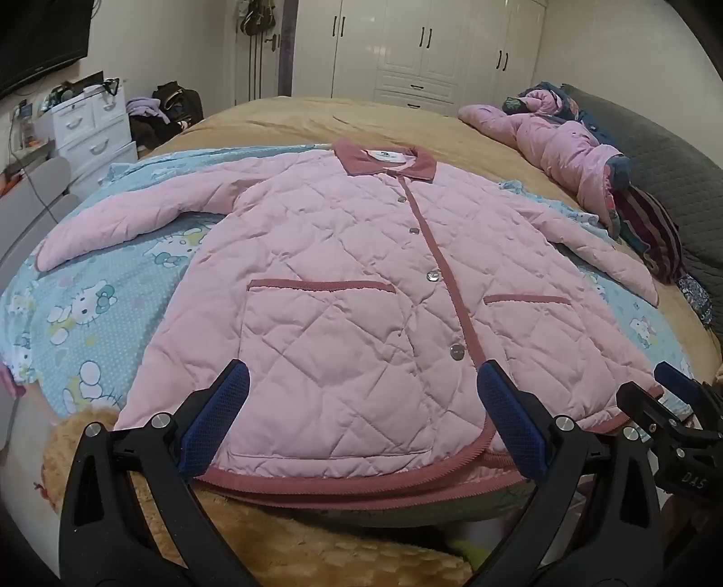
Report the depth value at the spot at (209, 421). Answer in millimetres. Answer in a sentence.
The range from the camera to the spot at (209, 421) is 71 millimetres.
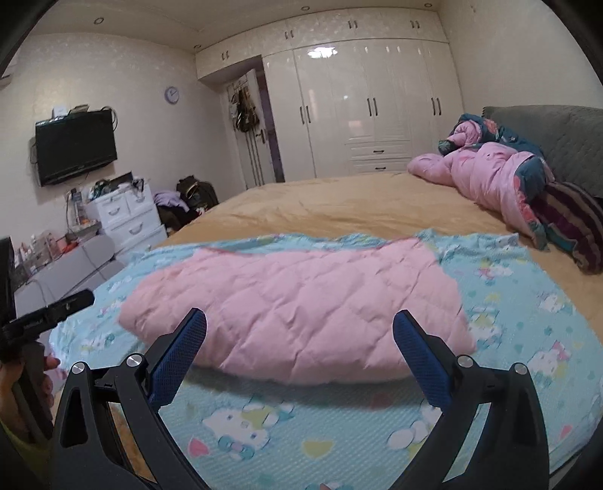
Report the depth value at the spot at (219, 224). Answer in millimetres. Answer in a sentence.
The range from the camera to the spot at (219, 224) is 1085 millimetres.
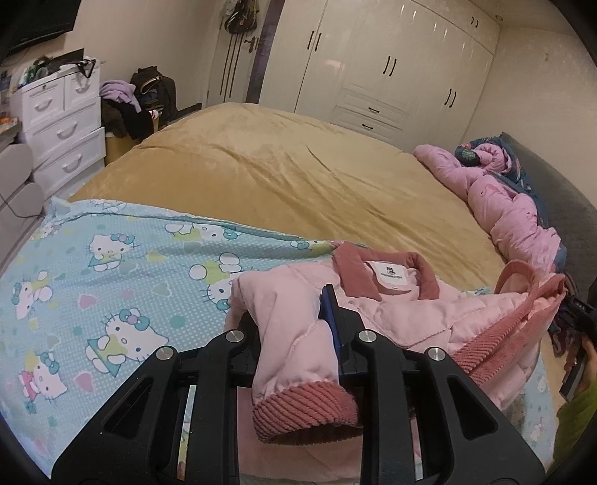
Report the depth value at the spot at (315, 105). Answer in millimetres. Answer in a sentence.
The range from the camera to the spot at (315, 105) is 2120 millimetres.
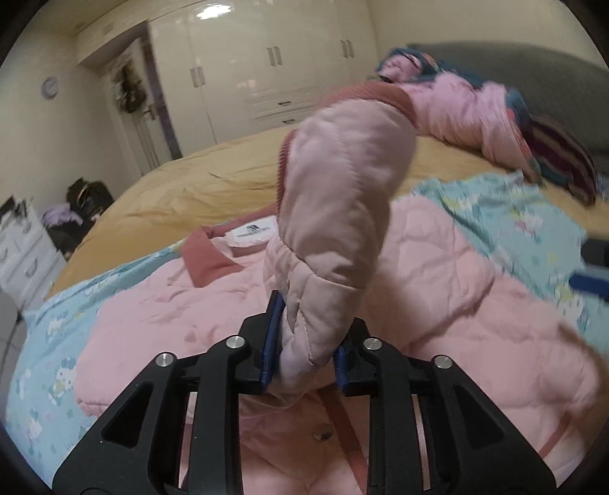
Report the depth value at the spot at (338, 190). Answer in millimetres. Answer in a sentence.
The range from the camera to the spot at (338, 190) is 70 millimetres.
